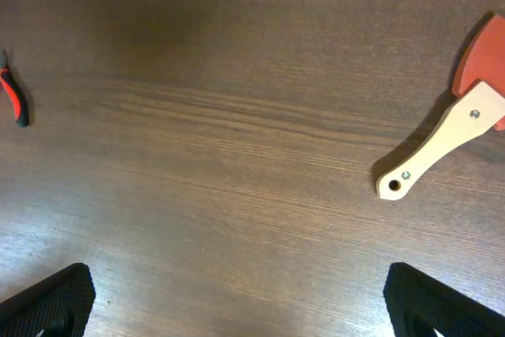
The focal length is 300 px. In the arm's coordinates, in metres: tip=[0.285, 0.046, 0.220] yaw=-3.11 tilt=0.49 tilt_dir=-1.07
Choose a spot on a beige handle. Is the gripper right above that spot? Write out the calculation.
Beige handle: at (479, 109)
Going straight down, the gripper lands at: (287, 203)
Gap right in the image ≈ 0.166 m
Gap up in the image ≈ 0.089 m
Image right, in the arm's axes = (cos(yaw), sin(yaw)) = (cos(-3.11), sin(-3.11)) = (-1.000, -0.032)
Image up, in the arm's axes = (-sin(yaw), cos(yaw)) = (0.032, -1.000)
Move = gap right × image right + gap up × image up = 0.166 × (-1.000, -0.032) + 0.089 × (0.032, -1.000) = (-0.163, -0.094) m
Goal = tip + move = (0.285, 0.046) + (-0.163, -0.094) = (0.122, -0.048) m
Distance to move = √((-0.163)² + (-0.094)²) = 0.188 m
Lined up (within 0.02 m)? 0.188 ≥ 0.02, so no
